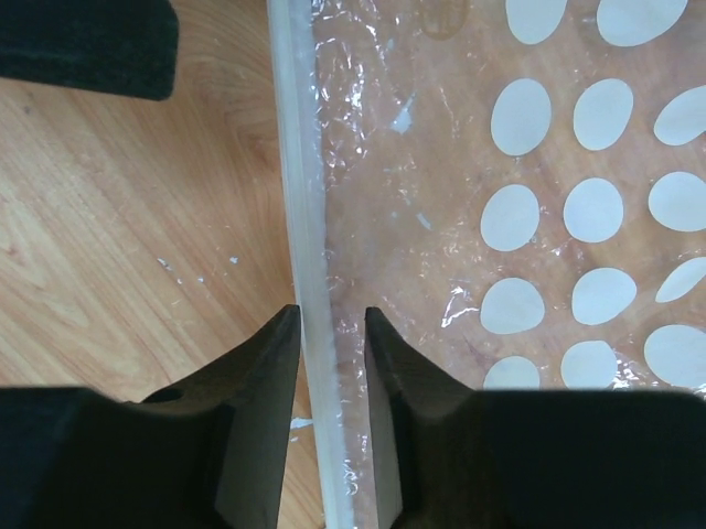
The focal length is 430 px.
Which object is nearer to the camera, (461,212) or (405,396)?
(405,396)

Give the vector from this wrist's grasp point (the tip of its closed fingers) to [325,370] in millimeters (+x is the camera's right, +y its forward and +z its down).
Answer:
(-4, 31, 26)

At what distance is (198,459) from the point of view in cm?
5.2

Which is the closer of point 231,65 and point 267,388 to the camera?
point 267,388

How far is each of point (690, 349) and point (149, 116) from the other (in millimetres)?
255

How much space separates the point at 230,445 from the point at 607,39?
0.664 ft

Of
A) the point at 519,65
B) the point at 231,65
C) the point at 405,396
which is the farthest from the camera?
the point at 519,65

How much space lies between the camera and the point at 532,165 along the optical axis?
182 mm

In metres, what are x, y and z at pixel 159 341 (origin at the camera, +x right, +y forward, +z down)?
(-0.073, 0.165, 0.031)

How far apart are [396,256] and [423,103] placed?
0.203 feet

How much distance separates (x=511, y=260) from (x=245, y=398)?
14.7cm

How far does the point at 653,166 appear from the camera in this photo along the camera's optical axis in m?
0.186

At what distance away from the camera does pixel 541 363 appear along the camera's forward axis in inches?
7.89

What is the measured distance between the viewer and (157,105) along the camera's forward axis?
0.150 metres

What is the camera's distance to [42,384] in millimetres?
158

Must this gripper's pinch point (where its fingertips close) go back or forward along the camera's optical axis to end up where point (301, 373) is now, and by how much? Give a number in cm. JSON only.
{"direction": "forward", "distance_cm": 3.0}

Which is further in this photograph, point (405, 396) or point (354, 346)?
point (354, 346)

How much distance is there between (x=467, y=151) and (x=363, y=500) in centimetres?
16.3

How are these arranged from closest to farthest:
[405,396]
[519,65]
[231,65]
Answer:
[405,396] → [231,65] → [519,65]

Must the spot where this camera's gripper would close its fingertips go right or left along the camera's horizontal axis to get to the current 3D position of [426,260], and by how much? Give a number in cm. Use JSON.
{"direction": "right", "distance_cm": 3.9}

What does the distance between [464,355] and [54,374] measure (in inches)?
6.55

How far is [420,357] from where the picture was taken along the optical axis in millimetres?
98

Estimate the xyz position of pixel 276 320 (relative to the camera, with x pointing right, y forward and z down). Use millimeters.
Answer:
(-22, 128, 17)

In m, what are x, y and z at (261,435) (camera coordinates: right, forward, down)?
(-0.018, 0.087, 0.035)

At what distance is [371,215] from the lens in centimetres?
17.3

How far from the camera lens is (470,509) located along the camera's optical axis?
3.8 cm

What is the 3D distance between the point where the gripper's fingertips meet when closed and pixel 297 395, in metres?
0.051
